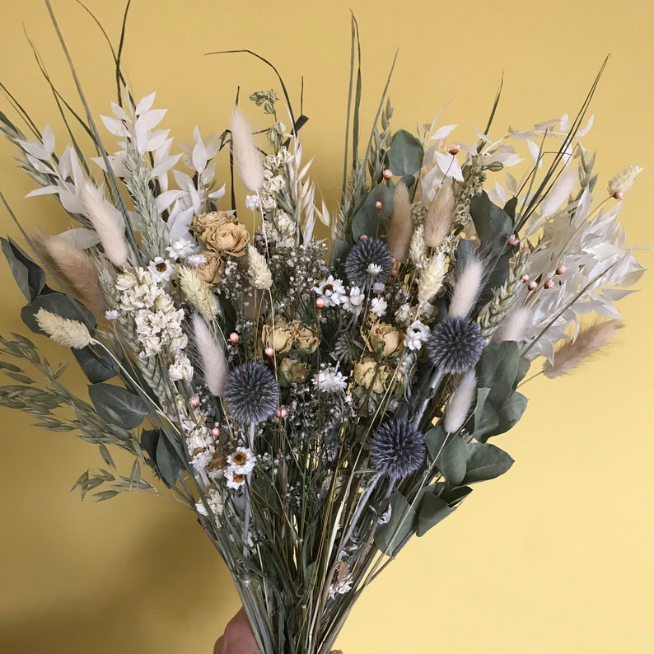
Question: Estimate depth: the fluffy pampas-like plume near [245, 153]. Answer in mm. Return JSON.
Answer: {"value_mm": 627}

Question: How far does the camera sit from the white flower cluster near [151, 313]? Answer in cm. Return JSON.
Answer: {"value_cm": 60.6}

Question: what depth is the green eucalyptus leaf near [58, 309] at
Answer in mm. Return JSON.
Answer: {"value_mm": 641}

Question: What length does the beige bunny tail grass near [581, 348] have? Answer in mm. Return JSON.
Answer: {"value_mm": 67}

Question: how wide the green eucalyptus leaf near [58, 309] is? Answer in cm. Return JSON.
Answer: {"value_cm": 3.1}

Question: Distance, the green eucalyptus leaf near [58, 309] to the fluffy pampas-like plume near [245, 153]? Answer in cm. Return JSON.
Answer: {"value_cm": 17.4}

